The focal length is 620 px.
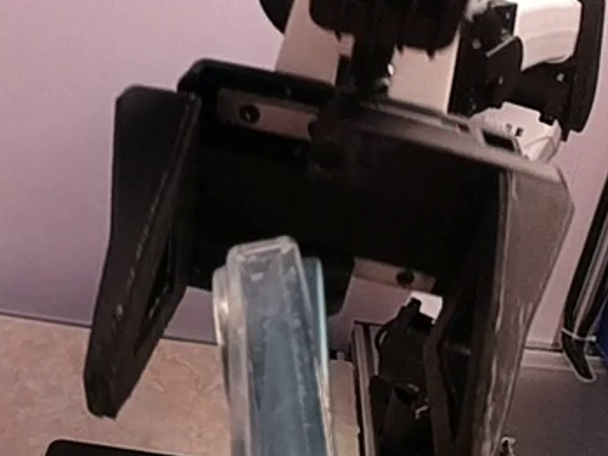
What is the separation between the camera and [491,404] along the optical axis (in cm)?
11.6

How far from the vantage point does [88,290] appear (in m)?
0.75

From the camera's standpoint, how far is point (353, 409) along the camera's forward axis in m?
0.61

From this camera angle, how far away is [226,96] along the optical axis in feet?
0.53

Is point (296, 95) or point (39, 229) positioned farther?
point (39, 229)

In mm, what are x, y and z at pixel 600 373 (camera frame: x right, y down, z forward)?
(385, 180, 722)

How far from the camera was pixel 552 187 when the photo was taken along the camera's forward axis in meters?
0.14

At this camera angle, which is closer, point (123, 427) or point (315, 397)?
point (315, 397)

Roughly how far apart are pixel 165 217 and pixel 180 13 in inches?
21.25

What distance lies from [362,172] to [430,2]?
5.0cm

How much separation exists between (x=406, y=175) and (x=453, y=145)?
0.047 ft

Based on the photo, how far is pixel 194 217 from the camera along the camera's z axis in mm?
169

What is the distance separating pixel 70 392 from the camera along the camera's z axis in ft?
1.88

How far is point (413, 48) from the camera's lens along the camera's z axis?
135 mm

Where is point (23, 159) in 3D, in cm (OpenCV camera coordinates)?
(-33.3, -8.7, 68.4)

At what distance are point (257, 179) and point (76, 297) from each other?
0.66 metres

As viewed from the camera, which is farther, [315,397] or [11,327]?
[11,327]

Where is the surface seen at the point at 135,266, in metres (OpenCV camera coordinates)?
(-0.035, 0.008, 0.126)

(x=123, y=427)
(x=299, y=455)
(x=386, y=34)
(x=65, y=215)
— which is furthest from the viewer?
(x=65, y=215)

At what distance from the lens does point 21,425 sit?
0.52 m

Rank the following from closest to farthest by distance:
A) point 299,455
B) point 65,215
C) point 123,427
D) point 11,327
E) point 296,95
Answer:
point 299,455
point 296,95
point 123,427
point 11,327
point 65,215

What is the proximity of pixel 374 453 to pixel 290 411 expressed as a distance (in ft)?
1.68
